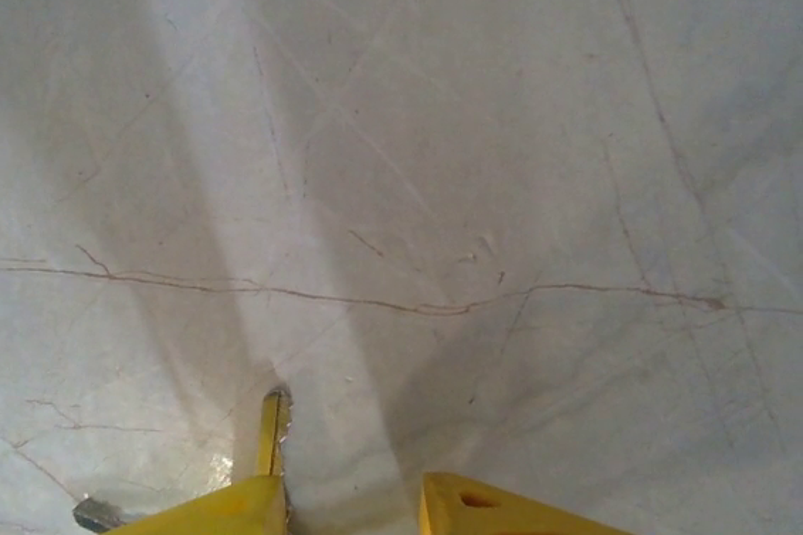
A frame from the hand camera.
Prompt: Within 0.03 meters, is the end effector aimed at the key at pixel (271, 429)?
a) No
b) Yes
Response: b) Yes

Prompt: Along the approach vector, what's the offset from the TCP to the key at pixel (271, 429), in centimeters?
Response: 0.8 centimeters

